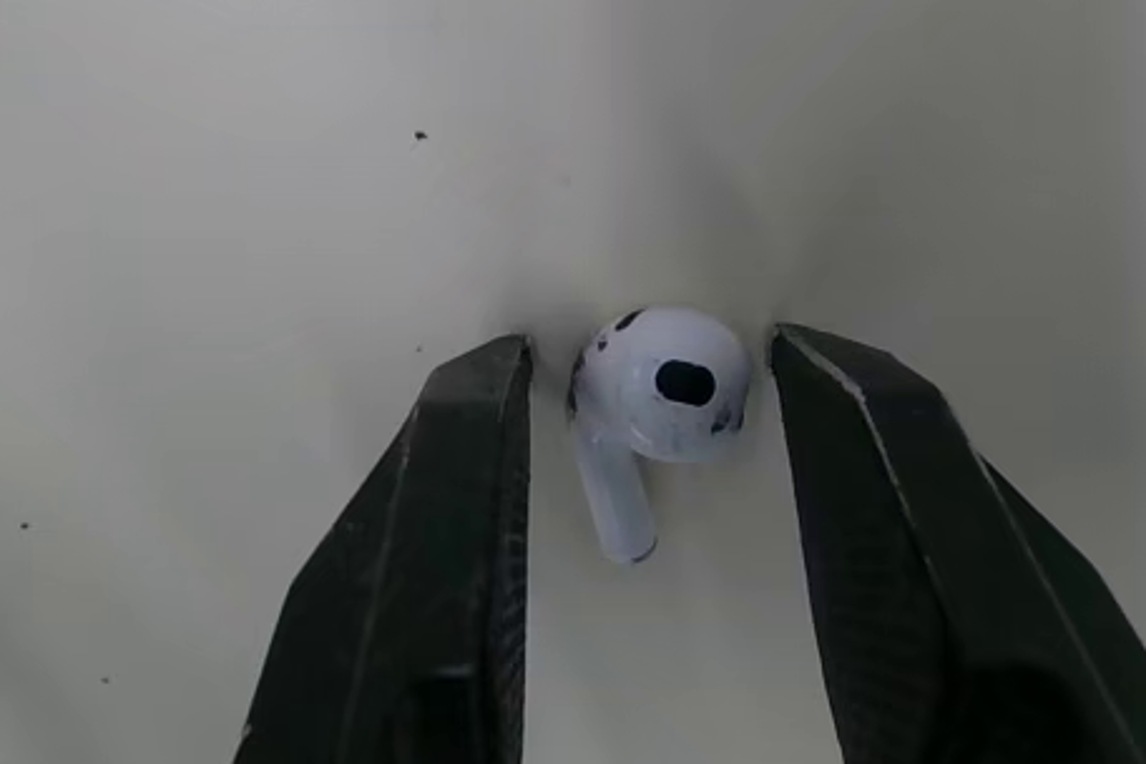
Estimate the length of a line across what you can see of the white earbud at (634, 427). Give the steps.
True size ≈ 2.4 cm
Endpoints: (586, 494), (711, 321)
Size in pixels = √((711 - 586)² + (494 - 321)²) = 213 px
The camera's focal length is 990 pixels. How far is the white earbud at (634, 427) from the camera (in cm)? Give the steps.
Distance = focal length · true size / size in pixels = 990 · 2.4 / 213 = 11.2 cm
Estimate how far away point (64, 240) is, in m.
0.100
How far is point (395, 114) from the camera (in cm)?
9.6
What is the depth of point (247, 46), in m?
0.093
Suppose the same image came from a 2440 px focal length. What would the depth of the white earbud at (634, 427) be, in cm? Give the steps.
Distance = focal length · true size / size in pixels = 2440 · 2.4 / 213 = 27.5 cm
